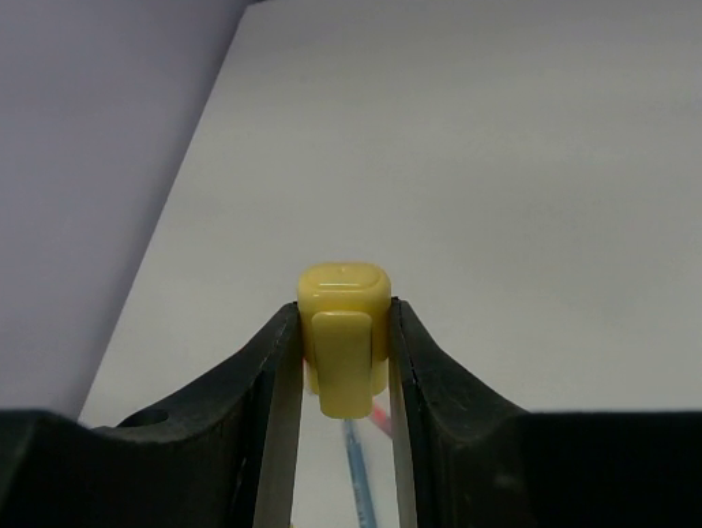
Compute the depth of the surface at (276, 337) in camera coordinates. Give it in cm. That's 11.6 centimeters.
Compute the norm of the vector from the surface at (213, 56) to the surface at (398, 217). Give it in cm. My estimate is 44.4 centimeters.
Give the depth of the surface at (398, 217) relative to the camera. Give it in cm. Looks like 48.3 centimeters.
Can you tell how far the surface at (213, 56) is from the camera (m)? Somewhere near 0.759 meters.
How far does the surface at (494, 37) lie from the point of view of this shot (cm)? 49.1 centimeters.
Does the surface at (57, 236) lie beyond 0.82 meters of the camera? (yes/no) no
